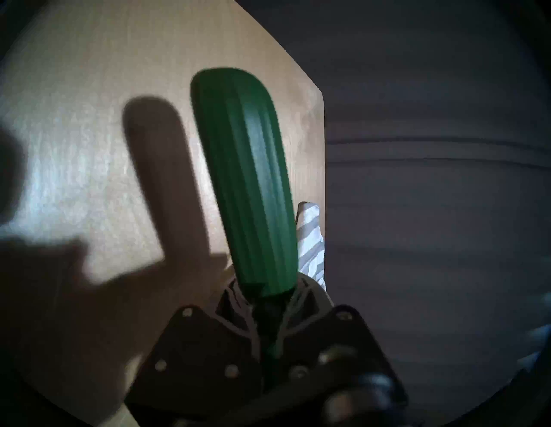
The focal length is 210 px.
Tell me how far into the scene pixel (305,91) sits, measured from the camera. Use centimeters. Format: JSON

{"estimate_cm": 27.4}

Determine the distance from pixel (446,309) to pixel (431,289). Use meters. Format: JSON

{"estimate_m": 0.137}

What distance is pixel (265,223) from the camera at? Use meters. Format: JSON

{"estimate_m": 0.075}

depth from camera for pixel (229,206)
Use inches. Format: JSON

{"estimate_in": 2.8}

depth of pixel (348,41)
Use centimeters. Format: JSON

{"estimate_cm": 75.1}

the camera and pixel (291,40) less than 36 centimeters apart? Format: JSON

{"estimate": false}

